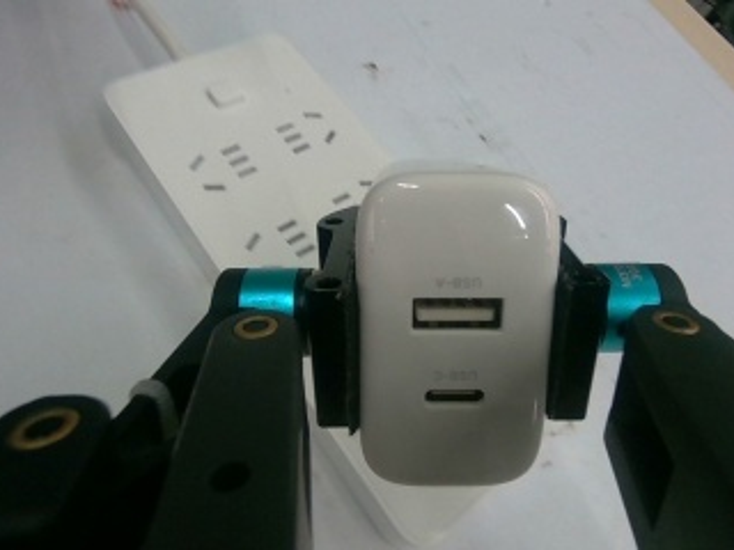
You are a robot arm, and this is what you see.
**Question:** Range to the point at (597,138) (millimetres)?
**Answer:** 285 mm

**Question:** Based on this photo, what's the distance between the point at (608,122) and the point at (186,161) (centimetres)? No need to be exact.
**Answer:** 24 cm

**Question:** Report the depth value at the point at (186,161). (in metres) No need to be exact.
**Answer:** 0.20 m

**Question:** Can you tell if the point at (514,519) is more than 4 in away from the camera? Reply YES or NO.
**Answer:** YES

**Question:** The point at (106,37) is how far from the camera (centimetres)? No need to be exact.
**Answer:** 26 cm

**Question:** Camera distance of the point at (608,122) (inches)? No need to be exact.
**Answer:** 12 in

